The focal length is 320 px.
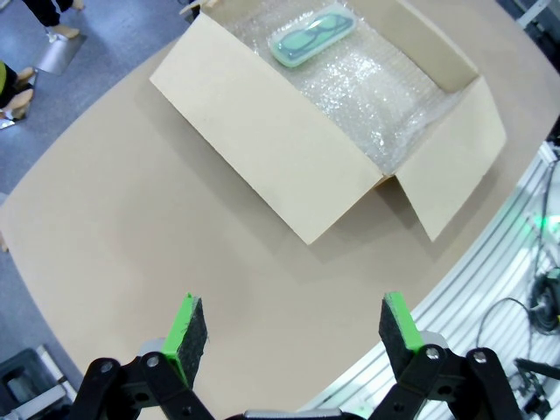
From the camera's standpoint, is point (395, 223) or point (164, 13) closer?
point (395, 223)

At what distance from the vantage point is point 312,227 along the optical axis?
0.396 m

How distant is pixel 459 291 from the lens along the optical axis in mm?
583

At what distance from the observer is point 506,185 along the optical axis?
47.3cm

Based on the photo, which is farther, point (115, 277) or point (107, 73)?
point (107, 73)

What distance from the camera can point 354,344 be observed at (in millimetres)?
432

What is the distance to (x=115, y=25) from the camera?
146.6 cm

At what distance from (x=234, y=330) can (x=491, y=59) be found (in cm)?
71.6

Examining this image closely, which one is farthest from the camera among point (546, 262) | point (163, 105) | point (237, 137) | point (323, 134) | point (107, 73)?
point (107, 73)

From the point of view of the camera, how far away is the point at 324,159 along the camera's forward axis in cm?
37.6

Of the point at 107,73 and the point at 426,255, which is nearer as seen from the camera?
the point at 426,255

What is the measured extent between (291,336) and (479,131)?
15.96 inches

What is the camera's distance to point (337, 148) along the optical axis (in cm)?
36.9

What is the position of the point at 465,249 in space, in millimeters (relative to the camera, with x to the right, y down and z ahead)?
(304, 57, 455)

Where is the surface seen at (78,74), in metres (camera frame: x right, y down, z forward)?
(-1.141, -0.794, 1.421)

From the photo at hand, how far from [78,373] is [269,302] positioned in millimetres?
1428

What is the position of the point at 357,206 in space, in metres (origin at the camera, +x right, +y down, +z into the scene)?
(0.114, -0.012, 0.457)

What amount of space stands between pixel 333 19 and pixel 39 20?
1.694m

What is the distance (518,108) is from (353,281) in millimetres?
501

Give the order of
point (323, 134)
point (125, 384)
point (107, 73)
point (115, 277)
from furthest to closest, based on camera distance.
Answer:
point (107, 73) → point (115, 277) → point (323, 134) → point (125, 384)

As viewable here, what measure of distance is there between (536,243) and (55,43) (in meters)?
2.530

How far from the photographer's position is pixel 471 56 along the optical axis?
505mm

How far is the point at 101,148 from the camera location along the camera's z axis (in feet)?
1.489
